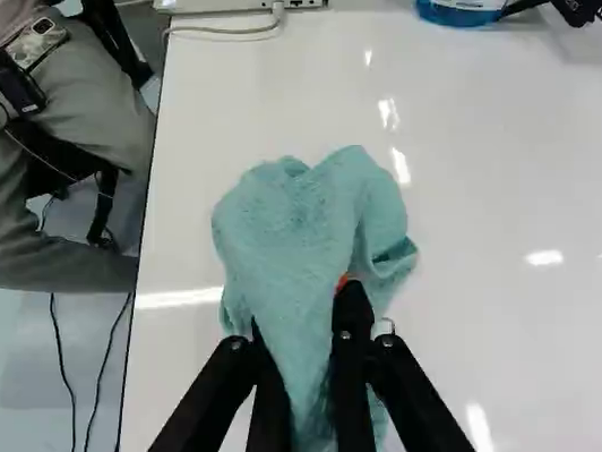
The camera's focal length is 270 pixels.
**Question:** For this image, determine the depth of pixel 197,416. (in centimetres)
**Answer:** Its depth is about 9.5 centimetres.

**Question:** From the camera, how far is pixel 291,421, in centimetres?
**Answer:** That's 10.4 centimetres.

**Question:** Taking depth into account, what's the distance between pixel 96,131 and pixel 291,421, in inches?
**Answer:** I'd say 26.9 inches.

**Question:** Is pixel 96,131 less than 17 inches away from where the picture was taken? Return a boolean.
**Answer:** false

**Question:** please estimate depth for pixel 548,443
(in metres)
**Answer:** 0.164 metres.

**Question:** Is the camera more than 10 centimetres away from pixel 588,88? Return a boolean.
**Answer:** true

